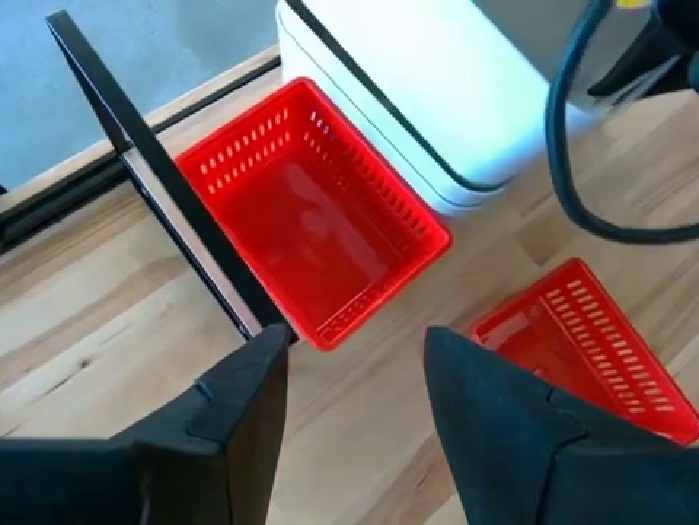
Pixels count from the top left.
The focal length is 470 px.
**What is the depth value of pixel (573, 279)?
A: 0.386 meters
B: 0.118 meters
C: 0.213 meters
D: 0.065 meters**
A

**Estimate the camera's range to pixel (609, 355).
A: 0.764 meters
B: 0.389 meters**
B

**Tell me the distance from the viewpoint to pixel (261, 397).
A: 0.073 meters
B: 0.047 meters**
A

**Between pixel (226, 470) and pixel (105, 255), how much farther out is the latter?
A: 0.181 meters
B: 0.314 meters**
B

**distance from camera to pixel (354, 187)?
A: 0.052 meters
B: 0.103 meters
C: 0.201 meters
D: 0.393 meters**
D

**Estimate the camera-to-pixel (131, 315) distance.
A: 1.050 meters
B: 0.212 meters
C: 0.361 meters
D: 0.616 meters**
C

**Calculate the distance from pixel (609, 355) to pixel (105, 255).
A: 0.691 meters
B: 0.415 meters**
B

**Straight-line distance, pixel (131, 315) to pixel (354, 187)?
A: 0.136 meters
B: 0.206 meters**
B

